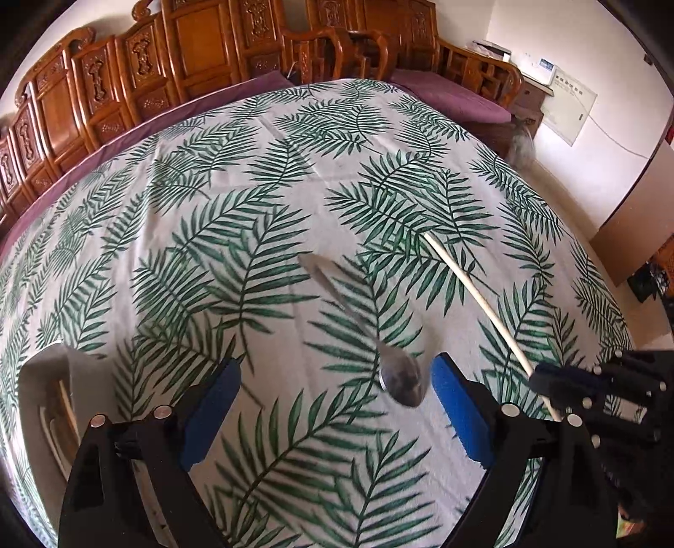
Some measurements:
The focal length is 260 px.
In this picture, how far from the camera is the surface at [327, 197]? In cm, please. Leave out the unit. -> 24.3
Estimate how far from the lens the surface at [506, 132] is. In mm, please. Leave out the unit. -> 784
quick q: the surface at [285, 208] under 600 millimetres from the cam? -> yep
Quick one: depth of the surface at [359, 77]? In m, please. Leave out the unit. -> 0.577
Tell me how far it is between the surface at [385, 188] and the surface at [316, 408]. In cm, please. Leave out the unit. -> 21.6
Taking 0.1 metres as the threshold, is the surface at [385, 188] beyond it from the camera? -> yep
